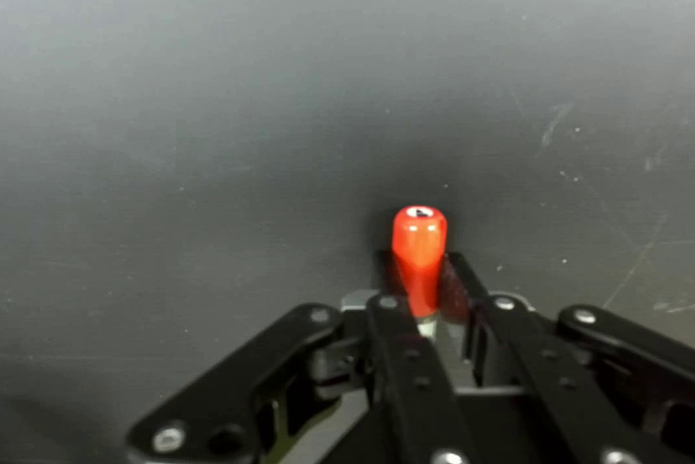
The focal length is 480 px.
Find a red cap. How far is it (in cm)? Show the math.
Position in the image: (418, 242)
Edge pixels: (394, 259), (441, 263)
Size in the image = √((441 - 394)² + (263 - 259)²) = 47 px
True size ≈ 1.6 cm
Distance from the camera = focal length × true size / size in the image = 480 × 1.6 / 47 = 16.3 cm
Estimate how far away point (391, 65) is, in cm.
15.5
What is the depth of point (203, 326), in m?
0.193
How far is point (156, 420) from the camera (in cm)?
8.6
